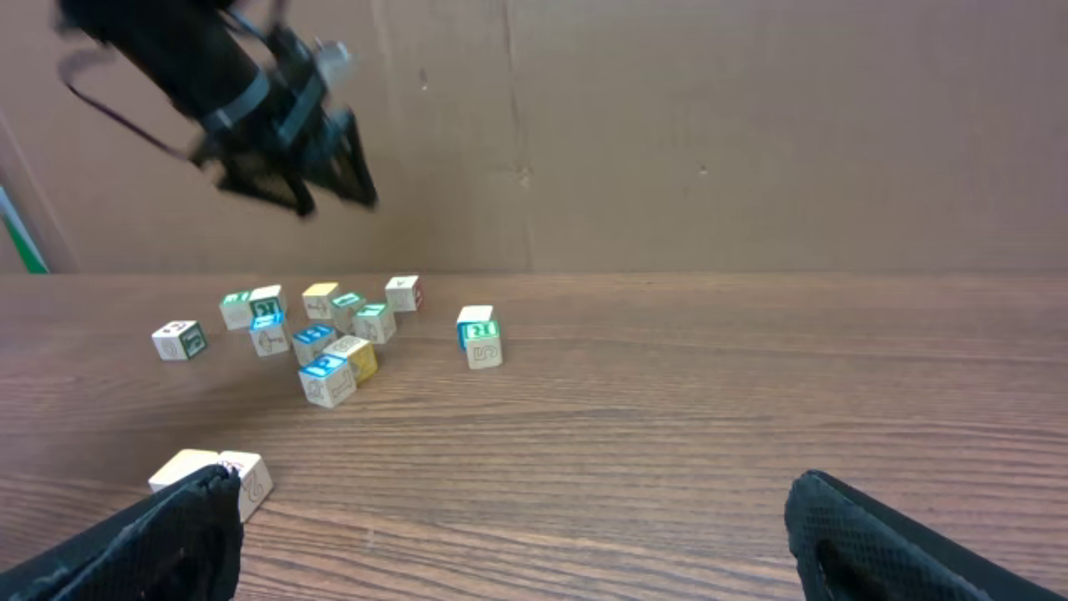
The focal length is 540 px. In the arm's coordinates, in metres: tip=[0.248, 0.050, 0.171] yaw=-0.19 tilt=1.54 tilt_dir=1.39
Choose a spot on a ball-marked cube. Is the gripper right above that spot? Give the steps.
Ball-marked cube: pixel (327, 378)
Going straight down, the gripper lands: below the picture
Gap right in the picture ≈ -0.180 m
Gap up in the picture ≈ 0.285 m
Picture right, in the arm's axes = (cos(yaw), sin(yaw)) = (cos(-0.19), sin(-0.19)) = (0.982, -0.189)
Picture up, in the arm's axes = (-sin(yaw), cos(yaw)) = (0.189, 0.982)
Move = gap right × picture right + gap up × picture up = -0.180 × (0.982, -0.189) + 0.285 × (0.189, 0.982) = (-0.123, 0.314) m
Target = tip + move = (0.248, 0.050) + (-0.123, 0.314) = (0.125, 0.364) m
Length of the move = √((-0.123)² + 0.314²) = 0.337 m
Lined up (within 0.02 m)? 0.337 ≥ 0.02, so no
